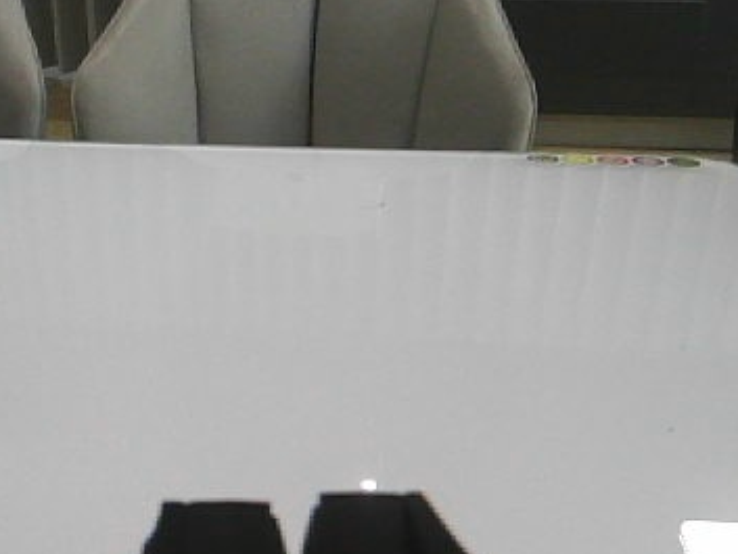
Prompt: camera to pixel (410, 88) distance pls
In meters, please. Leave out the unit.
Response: 1.132

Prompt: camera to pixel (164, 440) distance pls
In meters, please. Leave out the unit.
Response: 0.465

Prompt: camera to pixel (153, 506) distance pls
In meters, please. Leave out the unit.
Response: 0.419

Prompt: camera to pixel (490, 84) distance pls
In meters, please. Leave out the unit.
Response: 1.050

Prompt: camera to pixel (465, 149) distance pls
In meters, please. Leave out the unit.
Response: 1.083

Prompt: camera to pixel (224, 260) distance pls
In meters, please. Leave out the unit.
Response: 0.658

